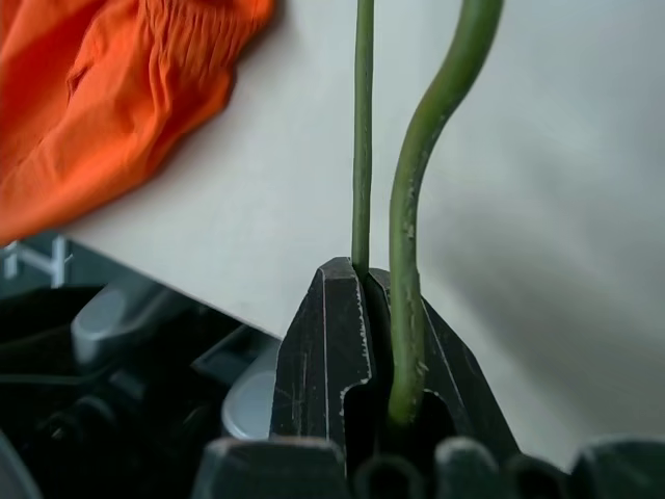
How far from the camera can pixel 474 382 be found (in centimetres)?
6.0

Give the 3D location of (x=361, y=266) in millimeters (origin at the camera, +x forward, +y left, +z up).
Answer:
(84, -7, -4)

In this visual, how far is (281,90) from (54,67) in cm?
16.3

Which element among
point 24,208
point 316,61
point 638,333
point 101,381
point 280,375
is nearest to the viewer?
point 280,375

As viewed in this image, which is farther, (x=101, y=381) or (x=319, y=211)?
(x=101, y=381)

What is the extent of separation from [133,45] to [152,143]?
0.152 feet

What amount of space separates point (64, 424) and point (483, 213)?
0.341 metres

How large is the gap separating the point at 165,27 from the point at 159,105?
0.112 feet

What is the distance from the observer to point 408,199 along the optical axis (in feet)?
0.190

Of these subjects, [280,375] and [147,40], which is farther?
[147,40]

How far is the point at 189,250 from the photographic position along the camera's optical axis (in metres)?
0.214

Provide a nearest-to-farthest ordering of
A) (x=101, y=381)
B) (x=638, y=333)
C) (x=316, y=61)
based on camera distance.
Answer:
(x=638, y=333) → (x=316, y=61) → (x=101, y=381)

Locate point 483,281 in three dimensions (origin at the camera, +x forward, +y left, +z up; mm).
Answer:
(144, -55, -11)

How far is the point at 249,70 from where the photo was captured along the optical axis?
190 mm

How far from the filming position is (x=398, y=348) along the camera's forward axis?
0.198 ft

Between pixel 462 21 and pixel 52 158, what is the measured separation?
244 millimetres

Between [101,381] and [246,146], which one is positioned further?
[101,381]

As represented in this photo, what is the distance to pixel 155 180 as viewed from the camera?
22.3 centimetres

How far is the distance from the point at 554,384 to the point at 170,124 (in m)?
0.198

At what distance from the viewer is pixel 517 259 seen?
0.139 meters

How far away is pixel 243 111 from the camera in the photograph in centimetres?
19.3

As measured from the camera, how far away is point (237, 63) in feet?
0.633

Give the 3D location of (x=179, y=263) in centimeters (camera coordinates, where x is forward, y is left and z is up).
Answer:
(21.8, 7.9, -0.8)
